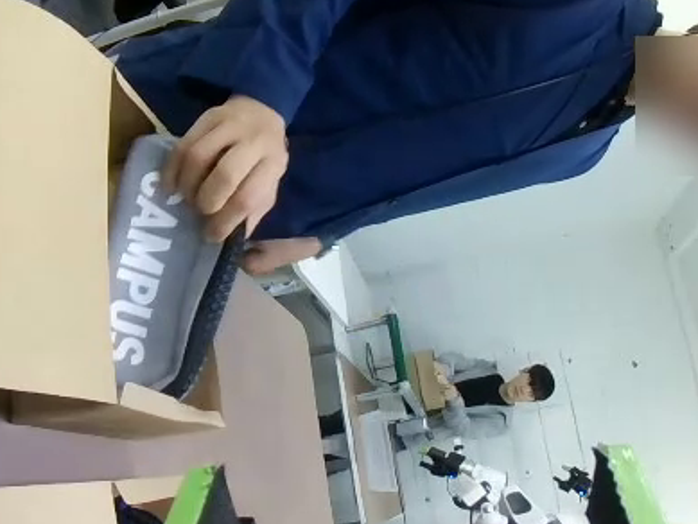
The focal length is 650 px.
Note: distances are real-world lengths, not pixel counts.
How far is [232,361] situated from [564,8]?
1.877ft

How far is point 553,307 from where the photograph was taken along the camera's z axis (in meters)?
3.60

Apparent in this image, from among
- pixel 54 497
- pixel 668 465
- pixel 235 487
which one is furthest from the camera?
pixel 668 465

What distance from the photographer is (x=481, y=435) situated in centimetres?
337.7

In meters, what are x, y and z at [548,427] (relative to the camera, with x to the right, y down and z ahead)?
(1.072, 0.898, 3.328)

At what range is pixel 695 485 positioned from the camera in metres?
3.03

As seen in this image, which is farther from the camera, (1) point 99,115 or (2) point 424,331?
(2) point 424,331

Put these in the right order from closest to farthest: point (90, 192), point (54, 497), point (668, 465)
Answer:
point (54, 497)
point (90, 192)
point (668, 465)

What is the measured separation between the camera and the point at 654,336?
342.0 cm

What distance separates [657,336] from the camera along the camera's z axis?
341.7 centimetres

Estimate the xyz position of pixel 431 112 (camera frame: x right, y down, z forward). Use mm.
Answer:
(90, -168, 710)

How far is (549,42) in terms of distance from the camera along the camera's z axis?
658 mm

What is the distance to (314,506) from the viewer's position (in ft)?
3.35

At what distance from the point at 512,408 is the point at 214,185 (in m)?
3.22

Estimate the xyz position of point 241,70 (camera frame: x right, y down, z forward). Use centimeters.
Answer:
(-8.9, -15.5, 51.1)

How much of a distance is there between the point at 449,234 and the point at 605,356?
113.1cm

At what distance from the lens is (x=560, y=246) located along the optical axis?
375.1 centimetres

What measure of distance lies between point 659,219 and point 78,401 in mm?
3817

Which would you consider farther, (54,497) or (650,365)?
(650,365)

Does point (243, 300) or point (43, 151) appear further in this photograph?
point (243, 300)

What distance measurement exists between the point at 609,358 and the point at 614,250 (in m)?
0.68

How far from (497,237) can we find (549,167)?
2996 millimetres

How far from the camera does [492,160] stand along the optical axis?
738 mm
